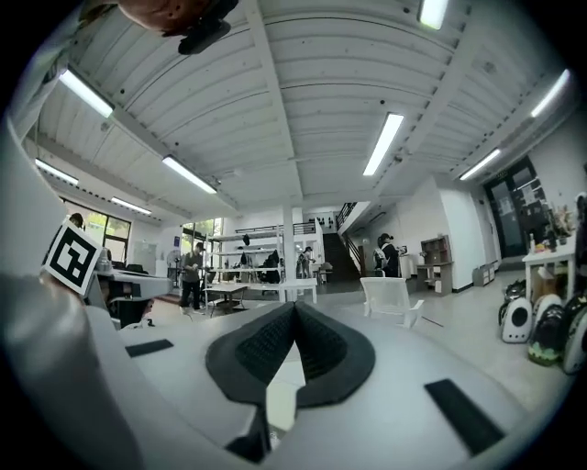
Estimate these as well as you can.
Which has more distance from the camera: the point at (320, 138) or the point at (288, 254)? the point at (288, 254)
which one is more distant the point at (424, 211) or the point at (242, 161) the point at (424, 211)
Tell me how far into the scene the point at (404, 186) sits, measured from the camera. 3.17 metres
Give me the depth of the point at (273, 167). 2.53 metres
